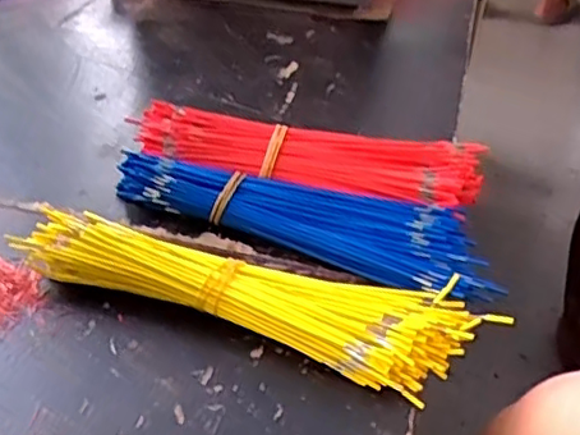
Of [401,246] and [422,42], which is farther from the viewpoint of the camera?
[422,42]

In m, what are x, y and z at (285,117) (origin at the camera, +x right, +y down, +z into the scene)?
(-0.004, -0.088, 0.649)

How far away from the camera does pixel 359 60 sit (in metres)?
0.746

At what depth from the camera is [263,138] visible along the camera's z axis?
1.817 feet

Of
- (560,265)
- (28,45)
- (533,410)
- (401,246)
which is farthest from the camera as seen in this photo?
(560,265)

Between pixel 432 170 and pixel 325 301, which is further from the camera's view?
pixel 432 170

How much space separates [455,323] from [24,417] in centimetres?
23.9

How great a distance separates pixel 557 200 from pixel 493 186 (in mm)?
157

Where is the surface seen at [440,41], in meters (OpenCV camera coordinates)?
(0.166, -0.194, 0.825)

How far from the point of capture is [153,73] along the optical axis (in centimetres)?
72.5

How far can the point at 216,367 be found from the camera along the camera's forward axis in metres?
0.405

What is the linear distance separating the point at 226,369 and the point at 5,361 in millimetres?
123

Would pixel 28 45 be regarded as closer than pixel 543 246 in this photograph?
Yes

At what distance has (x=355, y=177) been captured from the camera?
20.79 inches

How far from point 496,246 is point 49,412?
1147mm

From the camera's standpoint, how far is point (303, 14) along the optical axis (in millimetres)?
839

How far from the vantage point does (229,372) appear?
403mm

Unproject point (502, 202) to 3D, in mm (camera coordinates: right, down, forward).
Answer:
(429, -29, 1498)

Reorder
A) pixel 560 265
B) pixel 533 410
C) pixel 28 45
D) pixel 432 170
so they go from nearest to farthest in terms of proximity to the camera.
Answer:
pixel 533 410 < pixel 432 170 < pixel 28 45 < pixel 560 265

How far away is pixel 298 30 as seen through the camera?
810 millimetres

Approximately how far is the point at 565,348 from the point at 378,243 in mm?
777

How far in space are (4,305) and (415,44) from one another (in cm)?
54.1

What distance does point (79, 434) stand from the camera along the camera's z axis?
368 mm
